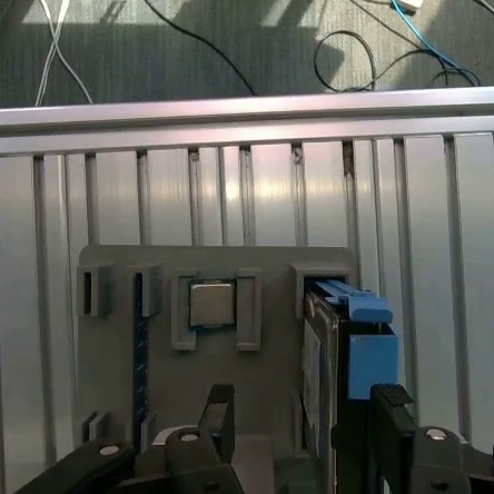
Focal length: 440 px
> Looking from the camera, should the label 'the small square chip at pixel [211, 303] is on the right of the disk' be rejected?
[A] no
[B] yes
B
> Reading the image from its left edge, does the small square chip at pixel [211, 303] come later than the disk?
[A] no
[B] yes
A
> Is less or more of the grey holder at pixel [122, 316] found on the photo's left half than on its right half?
[A] less
[B] more
B
> Which vertical edge of the frame is the closest one to the grey holder at pixel [122, 316], right or left?
[A] right
[B] left
B
> To get the disk sharp after focusing on the small square chip at pixel [211, 303], would the focus have to move farther out?
[A] no
[B] yes
A
